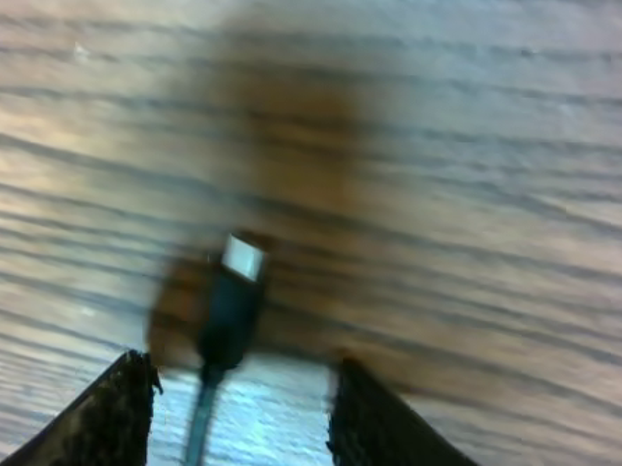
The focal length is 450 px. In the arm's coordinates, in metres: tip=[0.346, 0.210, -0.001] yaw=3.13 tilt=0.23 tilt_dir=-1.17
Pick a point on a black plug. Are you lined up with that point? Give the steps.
Black plug: at (240, 279)
Going straight down, the gripper lands at: (251, 364)
Error right in the picture ~ -0.002 m
Error up in the picture ~ 0.020 m
Picture right, in the arm's axes = (cos(yaw), sin(yaw)) = (cos(3.13), sin(3.13)) = (-1.000, 0.012)
Picture up, in the arm's axes = (-sin(yaw), cos(yaw)) = (-0.012, -1.000)
Move = error right * picture right + error up * picture up = -0.002 * (-1.000, 0.012) + 0.020 * (-0.012, -1.000) = (0.002, -0.020) m
Goal = tip + move = (0.346, 0.210) + (0.002, -0.020) = (0.348, 0.190) m
Length of the move = sqrt(0.002**2 + (-0.020)**2) = 0.02010 m
Lined up (within 0.02 m)? 0.02010 >= 0.02, so no
